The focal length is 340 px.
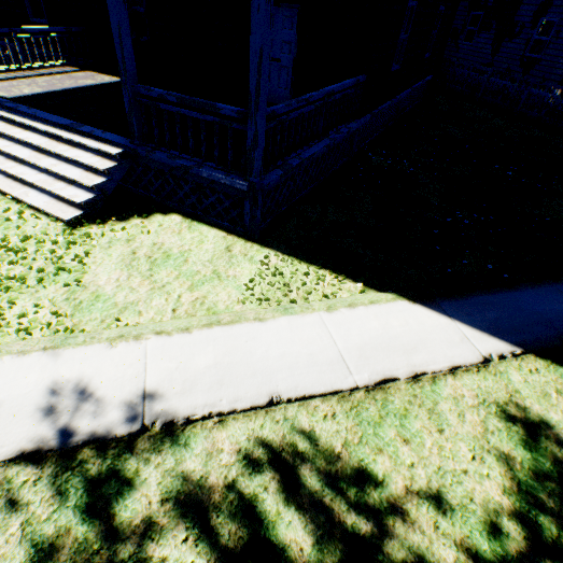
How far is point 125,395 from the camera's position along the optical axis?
3.49m

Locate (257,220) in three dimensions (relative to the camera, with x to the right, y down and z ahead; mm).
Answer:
(-413, -1051, 5872)

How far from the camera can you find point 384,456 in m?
3.29

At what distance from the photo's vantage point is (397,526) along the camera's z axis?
2.87m

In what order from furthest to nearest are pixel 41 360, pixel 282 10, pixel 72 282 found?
1. pixel 282 10
2. pixel 72 282
3. pixel 41 360

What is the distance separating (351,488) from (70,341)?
3346mm

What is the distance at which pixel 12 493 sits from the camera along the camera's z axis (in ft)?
9.01

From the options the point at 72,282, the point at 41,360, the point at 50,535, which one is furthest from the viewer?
the point at 72,282

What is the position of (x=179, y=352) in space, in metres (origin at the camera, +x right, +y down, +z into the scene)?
(-1.19, 0.82, 3.96)

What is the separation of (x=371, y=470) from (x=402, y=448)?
15.9 inches

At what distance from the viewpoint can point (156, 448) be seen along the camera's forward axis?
3130 mm

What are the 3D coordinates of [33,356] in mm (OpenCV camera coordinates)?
(-2727, 829, 3724)

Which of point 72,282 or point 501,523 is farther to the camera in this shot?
point 72,282

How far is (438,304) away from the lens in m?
5.06

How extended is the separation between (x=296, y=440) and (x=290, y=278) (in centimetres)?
248

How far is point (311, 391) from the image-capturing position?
3753mm

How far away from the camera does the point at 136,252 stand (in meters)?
5.48

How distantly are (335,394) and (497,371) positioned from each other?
2.05m

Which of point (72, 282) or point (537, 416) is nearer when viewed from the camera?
point (537, 416)

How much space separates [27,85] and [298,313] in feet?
33.2

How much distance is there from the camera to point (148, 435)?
3209 millimetres

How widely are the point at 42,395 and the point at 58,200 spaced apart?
4.14m

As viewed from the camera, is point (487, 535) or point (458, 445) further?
point (458, 445)
